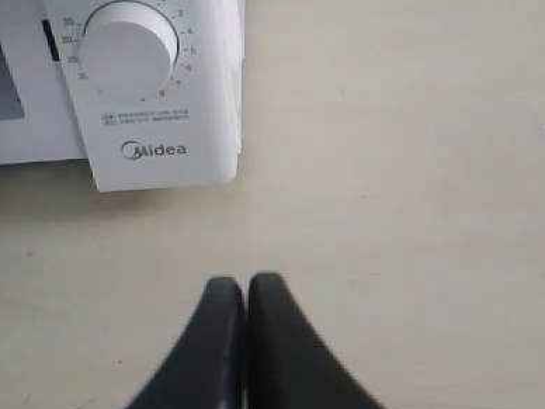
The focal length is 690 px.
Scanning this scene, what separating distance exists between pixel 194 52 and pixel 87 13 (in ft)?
0.171

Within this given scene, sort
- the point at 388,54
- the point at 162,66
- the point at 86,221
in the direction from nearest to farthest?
the point at 162,66 → the point at 86,221 → the point at 388,54

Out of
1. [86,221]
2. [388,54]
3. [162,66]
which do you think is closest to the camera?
[162,66]

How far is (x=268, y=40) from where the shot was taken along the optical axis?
54.4 cm

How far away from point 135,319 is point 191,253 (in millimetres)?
49

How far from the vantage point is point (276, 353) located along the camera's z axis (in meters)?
0.091

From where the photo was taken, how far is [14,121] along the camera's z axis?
0.394 meters

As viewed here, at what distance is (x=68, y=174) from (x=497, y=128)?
0.269 m

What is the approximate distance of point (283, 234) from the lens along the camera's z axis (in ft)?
1.239

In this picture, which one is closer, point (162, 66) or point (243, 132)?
point (162, 66)

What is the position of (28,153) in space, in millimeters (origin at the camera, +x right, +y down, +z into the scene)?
(-146, -30, 410)

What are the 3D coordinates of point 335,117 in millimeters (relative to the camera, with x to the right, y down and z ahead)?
(41, -58, 456)

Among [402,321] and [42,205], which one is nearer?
[402,321]

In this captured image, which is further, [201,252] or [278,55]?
[278,55]

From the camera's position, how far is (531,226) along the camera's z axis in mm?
369

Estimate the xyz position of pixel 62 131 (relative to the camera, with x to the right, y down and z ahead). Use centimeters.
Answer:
(-12.1, -4.2, 39.2)

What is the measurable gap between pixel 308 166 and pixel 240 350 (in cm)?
32.7

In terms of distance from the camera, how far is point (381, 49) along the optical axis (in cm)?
51.7

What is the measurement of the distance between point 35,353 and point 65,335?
15mm

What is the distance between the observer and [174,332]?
33.3 centimetres

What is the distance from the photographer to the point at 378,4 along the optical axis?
57.2 centimetres

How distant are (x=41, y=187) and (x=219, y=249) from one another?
0.130 metres

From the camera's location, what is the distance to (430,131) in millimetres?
436
